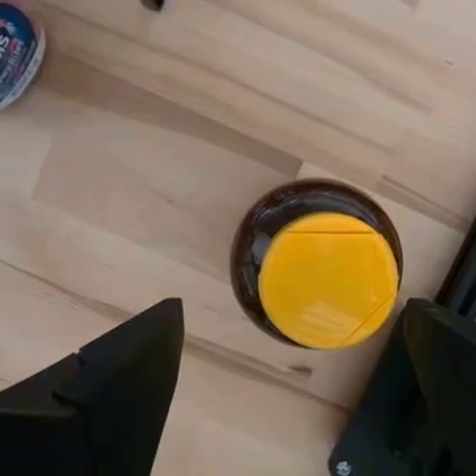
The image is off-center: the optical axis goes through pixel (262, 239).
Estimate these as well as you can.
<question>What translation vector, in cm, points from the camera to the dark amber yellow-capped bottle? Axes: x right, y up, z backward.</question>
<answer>(2.0, -0.2, -14.5)</answer>
